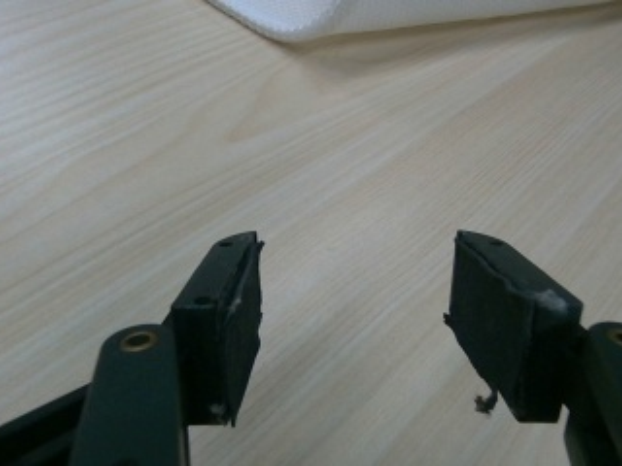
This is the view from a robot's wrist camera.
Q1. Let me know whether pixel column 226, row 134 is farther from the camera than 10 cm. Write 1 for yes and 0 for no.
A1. 1

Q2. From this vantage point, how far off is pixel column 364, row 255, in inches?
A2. Approx. 6.7 in.

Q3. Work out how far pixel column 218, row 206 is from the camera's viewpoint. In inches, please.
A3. Approx. 6.9 in.

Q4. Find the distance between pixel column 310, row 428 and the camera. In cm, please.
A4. Approx. 13.3 cm.

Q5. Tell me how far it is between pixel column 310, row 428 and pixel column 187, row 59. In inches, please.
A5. Approx. 7.4 in.

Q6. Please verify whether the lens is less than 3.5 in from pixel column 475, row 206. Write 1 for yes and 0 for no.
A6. 0

